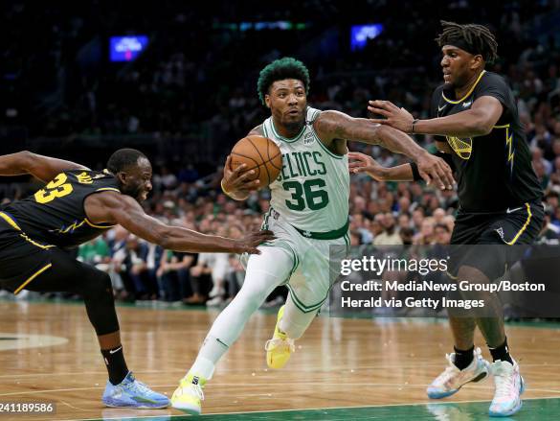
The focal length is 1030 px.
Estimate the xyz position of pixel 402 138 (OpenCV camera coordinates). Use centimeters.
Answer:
(75, -44, 627)

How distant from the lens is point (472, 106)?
6574 mm

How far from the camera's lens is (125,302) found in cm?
2041

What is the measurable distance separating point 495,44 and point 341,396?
2.75 m

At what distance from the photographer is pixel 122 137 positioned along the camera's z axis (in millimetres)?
26908

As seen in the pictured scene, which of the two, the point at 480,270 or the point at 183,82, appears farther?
the point at 183,82

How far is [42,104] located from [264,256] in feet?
84.7

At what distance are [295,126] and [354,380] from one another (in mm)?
2520

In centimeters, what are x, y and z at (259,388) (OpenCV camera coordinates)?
(-16, 139, 798)

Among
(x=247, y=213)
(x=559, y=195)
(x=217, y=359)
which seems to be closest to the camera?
(x=217, y=359)

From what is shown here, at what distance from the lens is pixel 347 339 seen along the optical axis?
12518 mm

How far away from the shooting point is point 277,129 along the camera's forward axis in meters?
7.25

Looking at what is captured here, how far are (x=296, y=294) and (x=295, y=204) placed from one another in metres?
0.67

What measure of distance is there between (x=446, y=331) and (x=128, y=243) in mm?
8554

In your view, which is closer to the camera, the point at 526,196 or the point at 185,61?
the point at 526,196

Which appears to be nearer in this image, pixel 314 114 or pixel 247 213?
pixel 314 114

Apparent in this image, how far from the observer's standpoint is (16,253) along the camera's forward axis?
6807mm

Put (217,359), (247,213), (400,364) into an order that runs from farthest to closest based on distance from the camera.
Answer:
(247,213) → (400,364) → (217,359)

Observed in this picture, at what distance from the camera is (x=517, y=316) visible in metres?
14.7

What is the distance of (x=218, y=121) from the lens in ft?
86.2

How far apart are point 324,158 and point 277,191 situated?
0.41 metres

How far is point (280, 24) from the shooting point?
101ft

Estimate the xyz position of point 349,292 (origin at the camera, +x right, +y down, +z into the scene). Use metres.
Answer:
(0.80, 0.94, 11.74)
